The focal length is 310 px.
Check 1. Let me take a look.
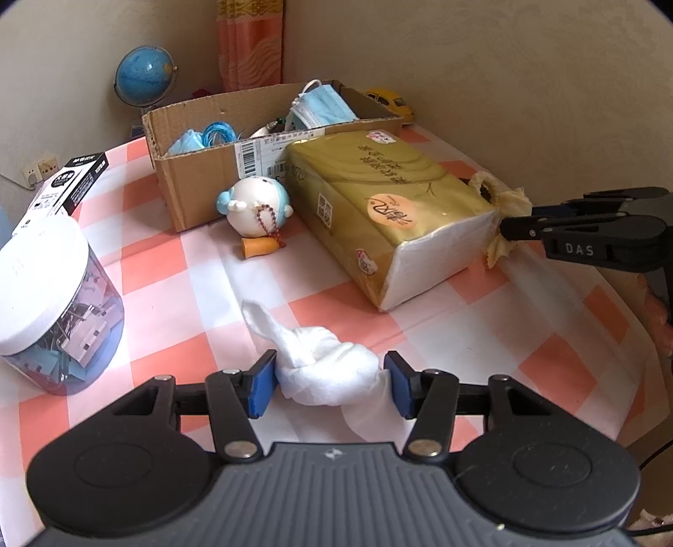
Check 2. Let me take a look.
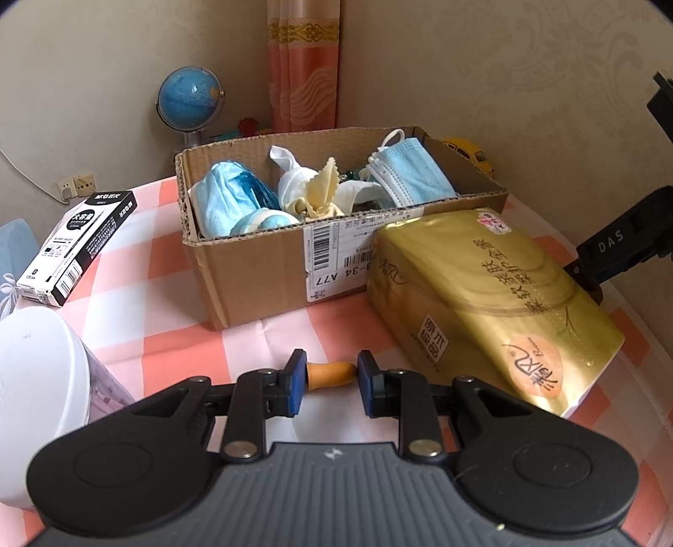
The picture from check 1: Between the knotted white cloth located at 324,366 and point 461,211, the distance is 12.6 cm.
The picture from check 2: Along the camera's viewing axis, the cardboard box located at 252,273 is 15.8 cm out.
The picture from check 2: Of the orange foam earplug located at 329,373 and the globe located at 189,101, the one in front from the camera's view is the orange foam earplug.
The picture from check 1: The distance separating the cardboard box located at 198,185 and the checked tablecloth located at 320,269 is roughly 11.1 cm.
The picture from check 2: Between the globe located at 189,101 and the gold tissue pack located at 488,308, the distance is 94.8 cm.
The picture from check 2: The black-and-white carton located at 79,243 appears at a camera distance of 21.7 cm.
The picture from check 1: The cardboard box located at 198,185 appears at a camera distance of 20.9 cm.
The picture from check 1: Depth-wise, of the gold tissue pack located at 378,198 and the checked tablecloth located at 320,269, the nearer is the gold tissue pack.
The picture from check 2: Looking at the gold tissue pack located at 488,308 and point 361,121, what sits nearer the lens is the gold tissue pack located at 488,308.
